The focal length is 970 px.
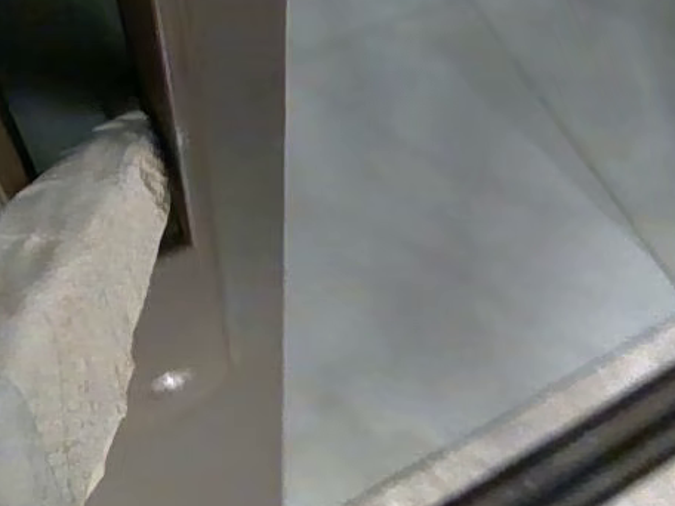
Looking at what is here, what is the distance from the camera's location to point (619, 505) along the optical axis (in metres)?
1.17

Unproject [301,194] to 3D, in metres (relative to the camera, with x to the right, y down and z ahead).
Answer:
(-0.052, -0.080, 1.336)

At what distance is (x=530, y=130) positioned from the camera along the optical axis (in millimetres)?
1399

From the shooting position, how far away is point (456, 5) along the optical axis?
4.809 ft

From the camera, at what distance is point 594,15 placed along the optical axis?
148.0 cm

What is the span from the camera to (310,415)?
1.23m

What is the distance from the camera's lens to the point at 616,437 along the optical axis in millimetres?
1221

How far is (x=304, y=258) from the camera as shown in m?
1.30

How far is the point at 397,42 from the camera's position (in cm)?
143.4

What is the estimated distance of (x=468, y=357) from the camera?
4.172 ft

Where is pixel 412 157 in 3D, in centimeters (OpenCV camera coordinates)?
(10.2, -13.5, 136.9)

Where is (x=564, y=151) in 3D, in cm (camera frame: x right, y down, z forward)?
(32.8, -14.8, 139.1)
